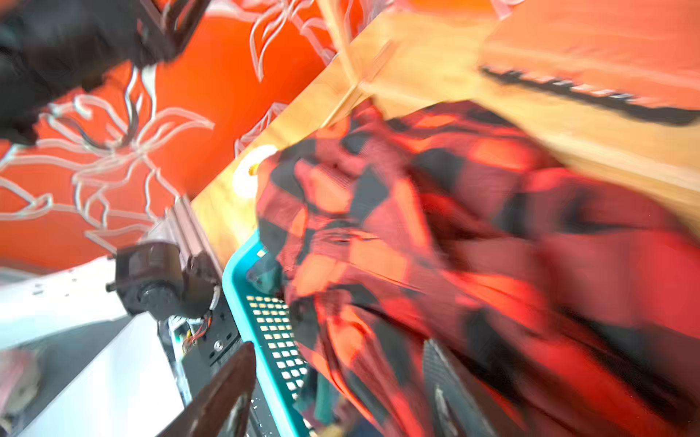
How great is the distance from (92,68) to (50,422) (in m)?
0.614

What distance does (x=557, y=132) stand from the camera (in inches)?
13.45

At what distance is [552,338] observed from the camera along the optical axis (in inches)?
3.85

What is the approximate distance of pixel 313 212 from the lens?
19.7 cm

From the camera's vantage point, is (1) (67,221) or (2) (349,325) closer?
(2) (349,325)

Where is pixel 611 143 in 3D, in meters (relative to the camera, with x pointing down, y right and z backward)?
(-0.082, 0.341, -0.310)

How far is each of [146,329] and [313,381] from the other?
0.422 m

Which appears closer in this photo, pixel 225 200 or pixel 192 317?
pixel 192 317

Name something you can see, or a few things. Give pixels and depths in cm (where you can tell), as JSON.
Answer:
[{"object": "basket wall", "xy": [257, 321], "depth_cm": 26.8}, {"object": "red-and-black cloth", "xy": [455, 227]}]

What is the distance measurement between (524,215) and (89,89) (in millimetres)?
340

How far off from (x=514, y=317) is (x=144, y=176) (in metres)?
0.701

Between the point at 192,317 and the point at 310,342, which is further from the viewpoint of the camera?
the point at 192,317

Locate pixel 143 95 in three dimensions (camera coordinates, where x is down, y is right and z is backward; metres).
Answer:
(-0.220, -0.398, -0.490)

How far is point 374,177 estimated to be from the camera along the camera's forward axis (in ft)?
0.516

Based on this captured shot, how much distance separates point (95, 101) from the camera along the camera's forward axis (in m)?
0.451

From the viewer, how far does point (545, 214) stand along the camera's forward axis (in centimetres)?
14.7

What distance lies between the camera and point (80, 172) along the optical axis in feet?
1.592

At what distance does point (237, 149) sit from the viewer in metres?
0.662
